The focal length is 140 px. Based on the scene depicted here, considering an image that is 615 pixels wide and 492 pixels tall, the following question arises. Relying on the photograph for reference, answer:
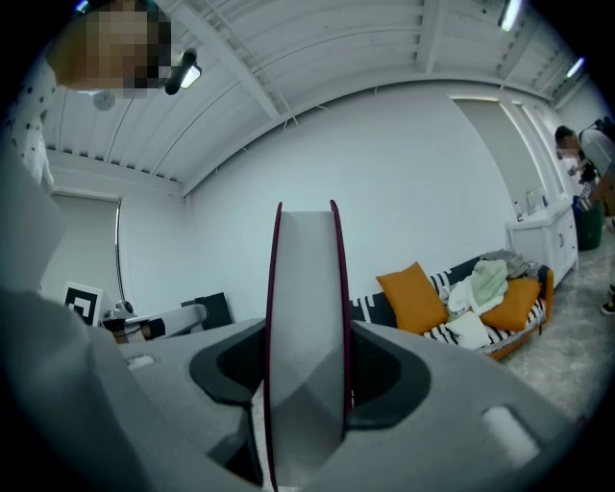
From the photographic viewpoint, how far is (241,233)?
154.6 centimetres

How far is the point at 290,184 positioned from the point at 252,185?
1.598 feet

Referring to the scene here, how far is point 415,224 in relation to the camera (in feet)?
3.409

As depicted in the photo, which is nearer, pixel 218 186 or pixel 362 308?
pixel 362 308

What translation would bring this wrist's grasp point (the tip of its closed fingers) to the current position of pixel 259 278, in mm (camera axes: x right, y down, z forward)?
(-509, 275, 1359)

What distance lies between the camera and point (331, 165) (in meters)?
1.256

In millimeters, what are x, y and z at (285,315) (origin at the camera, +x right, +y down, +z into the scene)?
(-15, 45, 90)

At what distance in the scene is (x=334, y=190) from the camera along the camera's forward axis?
1248mm

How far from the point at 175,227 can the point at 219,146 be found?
1.273m

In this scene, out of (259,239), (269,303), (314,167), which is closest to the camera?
(269,303)

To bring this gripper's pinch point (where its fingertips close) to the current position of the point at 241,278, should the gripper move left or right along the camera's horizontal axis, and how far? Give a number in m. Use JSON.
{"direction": "left", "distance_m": 0.756}

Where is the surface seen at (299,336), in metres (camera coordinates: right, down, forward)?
(-0.006, 0.059, 0.086)

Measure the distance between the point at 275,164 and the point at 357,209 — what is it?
1.005 metres

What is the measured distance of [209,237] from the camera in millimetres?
1714

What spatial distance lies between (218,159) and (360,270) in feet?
6.689

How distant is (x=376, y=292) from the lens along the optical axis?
1132 millimetres

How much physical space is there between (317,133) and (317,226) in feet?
5.482

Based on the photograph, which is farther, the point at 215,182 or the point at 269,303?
the point at 215,182

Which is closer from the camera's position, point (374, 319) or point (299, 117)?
point (374, 319)

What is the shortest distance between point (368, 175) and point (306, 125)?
0.921m

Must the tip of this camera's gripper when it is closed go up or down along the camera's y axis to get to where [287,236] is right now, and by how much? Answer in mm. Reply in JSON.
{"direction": "up", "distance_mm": 61}

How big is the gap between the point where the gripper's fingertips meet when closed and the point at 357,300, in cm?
118.0

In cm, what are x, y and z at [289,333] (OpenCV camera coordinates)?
(-1.3, 5.7, 8.6)

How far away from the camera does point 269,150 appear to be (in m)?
1.460

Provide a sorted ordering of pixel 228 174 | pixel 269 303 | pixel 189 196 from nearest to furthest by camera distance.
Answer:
pixel 269 303
pixel 228 174
pixel 189 196

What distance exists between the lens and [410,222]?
3.450ft

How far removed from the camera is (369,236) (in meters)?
1.159
